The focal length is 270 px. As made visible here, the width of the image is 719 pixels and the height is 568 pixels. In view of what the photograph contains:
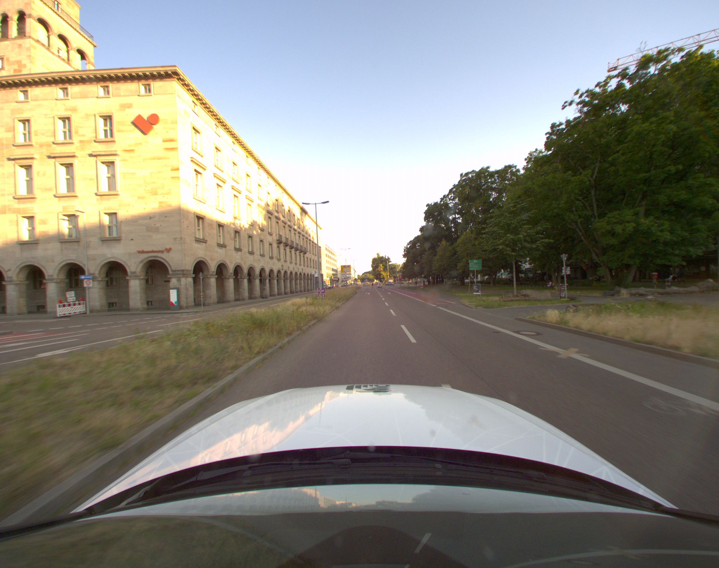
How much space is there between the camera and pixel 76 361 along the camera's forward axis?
16.9 ft

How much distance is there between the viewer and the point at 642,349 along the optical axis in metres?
5.90

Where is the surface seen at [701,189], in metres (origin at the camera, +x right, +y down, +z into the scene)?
(19.89, -5.42, 15.85)

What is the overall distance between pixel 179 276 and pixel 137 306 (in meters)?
4.52

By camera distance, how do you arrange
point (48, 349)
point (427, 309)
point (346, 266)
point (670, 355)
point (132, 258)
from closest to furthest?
point (670, 355)
point (48, 349)
point (427, 309)
point (132, 258)
point (346, 266)

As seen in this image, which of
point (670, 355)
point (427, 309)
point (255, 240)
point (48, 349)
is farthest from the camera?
point (255, 240)

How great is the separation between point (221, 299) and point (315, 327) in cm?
3034

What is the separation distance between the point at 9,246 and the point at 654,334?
136 feet

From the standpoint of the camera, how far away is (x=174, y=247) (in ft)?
75.3

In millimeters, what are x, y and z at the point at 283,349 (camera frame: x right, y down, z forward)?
(-1927, 1577, 6379)

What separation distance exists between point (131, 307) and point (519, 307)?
111ft

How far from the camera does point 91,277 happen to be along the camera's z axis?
74.4 feet

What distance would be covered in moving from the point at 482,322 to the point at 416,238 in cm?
6982

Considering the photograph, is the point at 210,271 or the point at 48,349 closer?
the point at 48,349

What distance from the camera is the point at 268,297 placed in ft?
138

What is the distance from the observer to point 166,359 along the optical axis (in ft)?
16.2

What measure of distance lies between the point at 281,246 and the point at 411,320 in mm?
41887

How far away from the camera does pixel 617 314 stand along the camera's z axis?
9175 mm

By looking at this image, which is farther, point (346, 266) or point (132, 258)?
point (346, 266)

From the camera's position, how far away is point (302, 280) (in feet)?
208

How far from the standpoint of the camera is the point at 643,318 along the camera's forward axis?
24.5 ft

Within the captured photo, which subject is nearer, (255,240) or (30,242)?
(30,242)

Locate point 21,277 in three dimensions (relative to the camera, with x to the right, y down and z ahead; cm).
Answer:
(-3001, -41, 2353)
